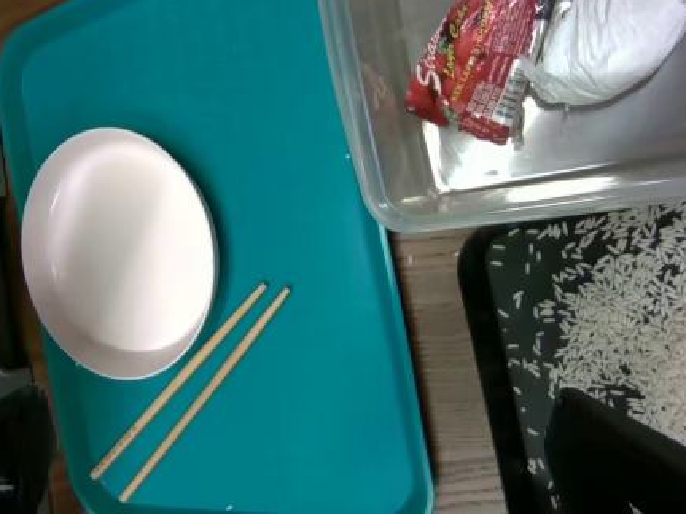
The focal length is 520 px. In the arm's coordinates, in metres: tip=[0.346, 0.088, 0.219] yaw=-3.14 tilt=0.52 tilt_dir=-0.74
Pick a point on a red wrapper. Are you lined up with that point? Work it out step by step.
Red wrapper: pixel (467, 86)
Going straight down, the gripper lands at: (450, 254)
Gap right in the picture ≈ 0.009 m
Gap up in the picture ≈ 0.093 m
Picture right, in the arm's axes = (cos(yaw), sin(yaw)) = (cos(-3.14), sin(-3.14)) = (-1.000, -0.002)
Picture up, in the arm's axes = (-sin(yaw), cos(yaw)) = (0.002, -1.000)
Move = gap right × picture right + gap up × picture up = 0.009 × (-1.000, -0.002) + 0.093 × (0.002, -1.000) = (-0.009, -0.093) m
Target = tip + move = (0.346, 0.088) + (-0.009, -0.093) = (0.337, -0.005) m
Length of the move = √((-0.009)² + (-0.093)²) = 0.093 m
Lined up (within 0.02 m)? 0.093 ≥ 0.02, so no
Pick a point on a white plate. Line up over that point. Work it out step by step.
White plate: pixel (120, 249)
Going straight down, the gripper lands at: (450, 254)
Gap right in the picture ≈ -0.249 m
Gap up in the picture ≈ -0.012 m
Picture right, in the arm's axes = (cos(yaw), sin(yaw)) = (cos(-3.14), sin(-3.14)) = (-1.000, -0.002)
Picture up, in the arm's axes = (-sin(yaw), cos(yaw)) = (0.002, -1.000)
Move = gap right × picture right + gap up × picture up = -0.249 × (-1.000, -0.002) + (-0.012) × (0.002, -1.000) = (0.249, 0.012) m
Target = tip + move = (0.346, 0.088) + (0.249, 0.012) = (0.595, 0.100) m
Length of the move = √(0.249² + 0.012²) = 0.249 m
Already lined up (within 0.02 m)? 0.249 ≥ 0.02, so no
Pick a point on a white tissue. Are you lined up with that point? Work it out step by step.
White tissue: pixel (615, 35)
Going straight down, the gripper lands at: (450, 254)
Gap right in the picture ≈ 0.073 m
Gap up in the picture ≈ 0.108 m
Picture right, in the arm's axes = (cos(yaw), sin(yaw)) = (cos(-3.14), sin(-3.14)) = (-1.000, -0.002)
Picture up, in the arm's axes = (-sin(yaw), cos(yaw)) = (0.002, -1.000)
Move = gap right × picture right + gap up × picture up = 0.073 × (-1.000, -0.002) + 0.108 × (0.002, -1.000) = (-0.073, -0.108) m
Target = tip + move = (0.346, 0.088) + (-0.073, -0.108) = (0.273, -0.020) m
Length of the move = √((-0.073)² + (-0.108)²) = 0.130 m
Lined up (within 0.02 m)? 0.130 ≥ 0.02, so no
